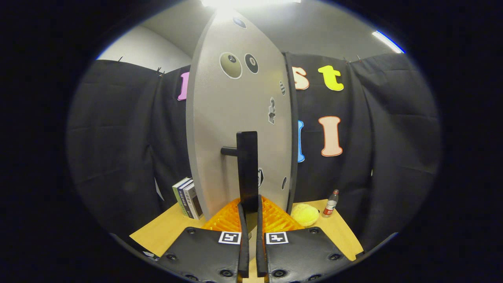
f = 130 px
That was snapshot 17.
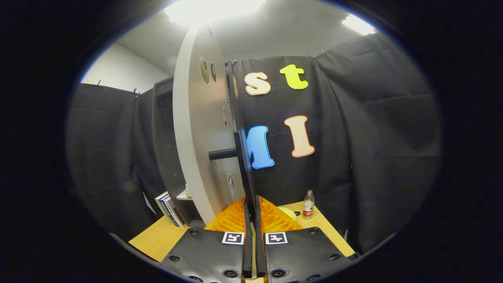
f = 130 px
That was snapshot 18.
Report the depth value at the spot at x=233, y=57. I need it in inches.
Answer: 31.5 inches
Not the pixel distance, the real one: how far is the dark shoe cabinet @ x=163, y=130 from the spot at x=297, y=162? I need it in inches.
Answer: 30.1 inches
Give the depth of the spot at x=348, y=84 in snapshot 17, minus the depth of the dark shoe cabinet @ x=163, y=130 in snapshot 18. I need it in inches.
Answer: 4.5 inches
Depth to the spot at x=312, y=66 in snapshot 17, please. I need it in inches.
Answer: 24.1 inches
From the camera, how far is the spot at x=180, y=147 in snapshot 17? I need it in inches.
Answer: 28.0 inches
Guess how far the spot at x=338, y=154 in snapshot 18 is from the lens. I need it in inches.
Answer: 27.9 inches
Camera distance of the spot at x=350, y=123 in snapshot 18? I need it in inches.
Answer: 25.2 inches
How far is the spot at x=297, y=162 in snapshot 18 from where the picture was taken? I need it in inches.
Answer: 30.3 inches
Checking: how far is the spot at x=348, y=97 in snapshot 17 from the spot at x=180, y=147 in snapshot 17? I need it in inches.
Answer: 44.7 inches
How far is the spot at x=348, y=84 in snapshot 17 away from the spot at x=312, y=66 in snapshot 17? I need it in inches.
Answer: 11.0 inches
